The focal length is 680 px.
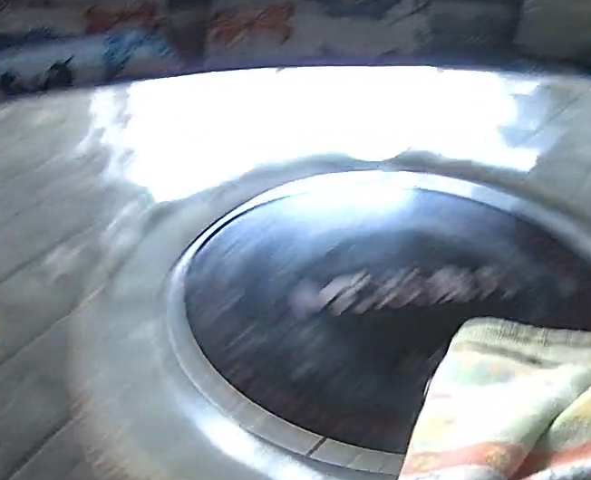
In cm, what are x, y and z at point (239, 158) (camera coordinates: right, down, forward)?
(-3.8, -5.6, 45.7)

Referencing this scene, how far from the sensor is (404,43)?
5.851 feet

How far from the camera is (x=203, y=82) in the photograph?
595 millimetres

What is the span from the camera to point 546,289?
1.101ft

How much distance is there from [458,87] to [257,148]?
8.85 inches

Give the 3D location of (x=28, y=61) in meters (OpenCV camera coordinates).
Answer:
(-0.657, -0.472, 1.545)

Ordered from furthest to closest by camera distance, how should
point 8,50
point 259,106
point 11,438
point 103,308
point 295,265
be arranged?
point 8,50 > point 259,106 > point 295,265 > point 103,308 > point 11,438

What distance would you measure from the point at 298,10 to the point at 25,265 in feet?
5.023

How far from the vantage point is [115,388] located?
0.893 ft

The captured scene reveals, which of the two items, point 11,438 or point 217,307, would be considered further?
point 217,307

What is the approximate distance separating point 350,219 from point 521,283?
0.105m

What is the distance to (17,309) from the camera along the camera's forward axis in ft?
1.053

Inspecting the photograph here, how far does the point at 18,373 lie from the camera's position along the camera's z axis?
0.280 m

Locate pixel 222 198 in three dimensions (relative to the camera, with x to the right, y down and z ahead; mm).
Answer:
(-44, -26, 409)

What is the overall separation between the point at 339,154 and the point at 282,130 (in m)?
0.058

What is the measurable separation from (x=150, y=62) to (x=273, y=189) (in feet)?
4.367

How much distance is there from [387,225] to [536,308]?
0.101m

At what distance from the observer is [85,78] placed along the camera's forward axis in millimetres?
1556

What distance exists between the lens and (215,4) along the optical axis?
1.750m

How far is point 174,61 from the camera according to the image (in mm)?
1668

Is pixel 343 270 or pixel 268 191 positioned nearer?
pixel 343 270

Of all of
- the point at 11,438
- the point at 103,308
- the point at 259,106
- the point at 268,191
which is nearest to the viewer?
the point at 11,438

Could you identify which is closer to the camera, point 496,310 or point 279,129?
point 496,310
